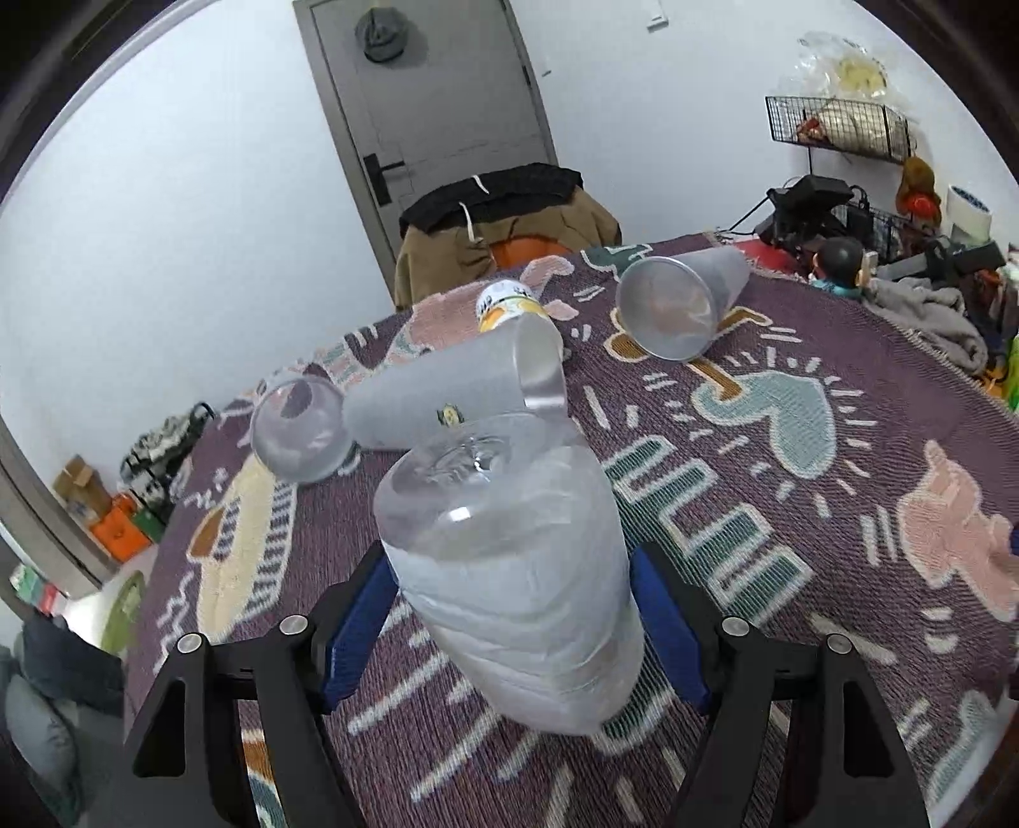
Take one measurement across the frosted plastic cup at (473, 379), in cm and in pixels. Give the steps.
Actual size ≈ 16.2 cm
Edge pixels: (343, 407), (560, 361)
Size in pixels = √((560 - 343)² + (407 - 361)²) = 222 px
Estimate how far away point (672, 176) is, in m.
0.906
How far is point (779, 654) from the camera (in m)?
0.062
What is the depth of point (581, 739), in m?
0.122
